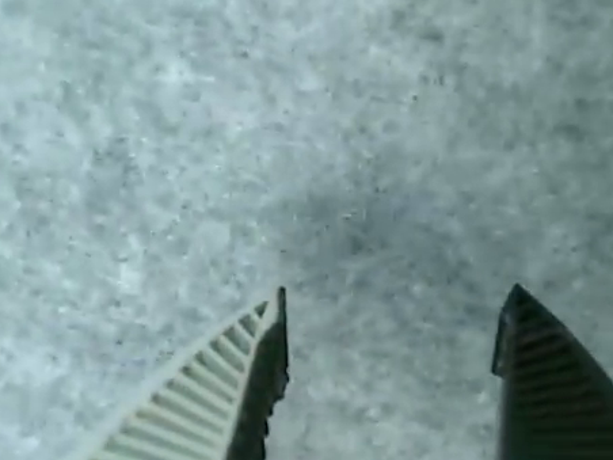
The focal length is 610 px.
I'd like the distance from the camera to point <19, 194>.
Estimated at 0.133m.
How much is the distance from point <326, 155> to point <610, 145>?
0.057m
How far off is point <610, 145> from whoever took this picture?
The depth is 0.119m.
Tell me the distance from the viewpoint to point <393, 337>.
0.132m from the camera.
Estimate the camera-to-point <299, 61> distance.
Close to 0.121m.
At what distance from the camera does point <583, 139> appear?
That's 0.119m.
